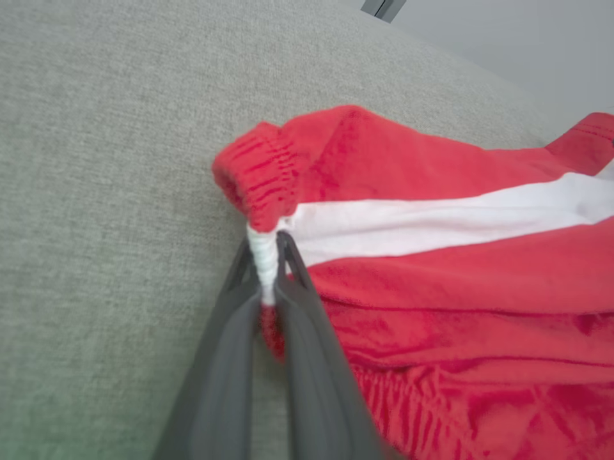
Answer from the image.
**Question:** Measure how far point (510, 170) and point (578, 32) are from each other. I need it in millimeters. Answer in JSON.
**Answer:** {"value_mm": 625}

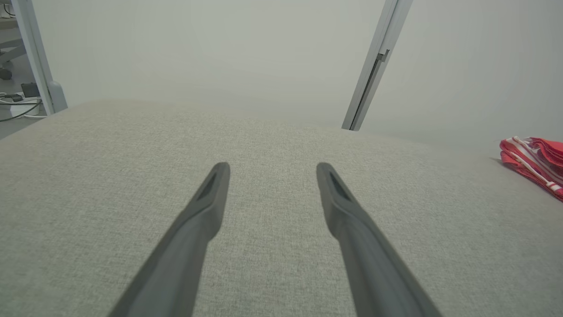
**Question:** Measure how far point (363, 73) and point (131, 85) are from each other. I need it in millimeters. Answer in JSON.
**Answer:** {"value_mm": 733}

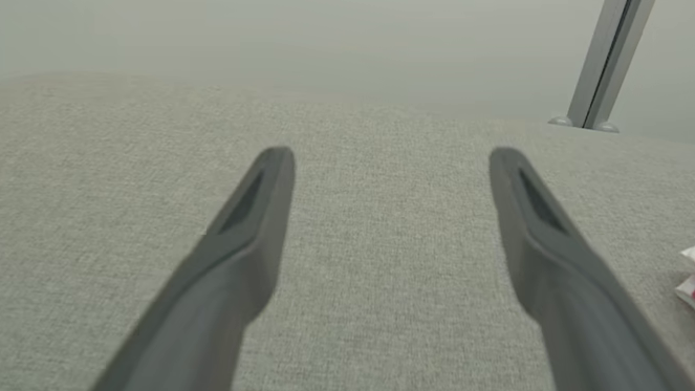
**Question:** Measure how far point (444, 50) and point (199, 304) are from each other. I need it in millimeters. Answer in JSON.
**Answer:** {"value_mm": 677}

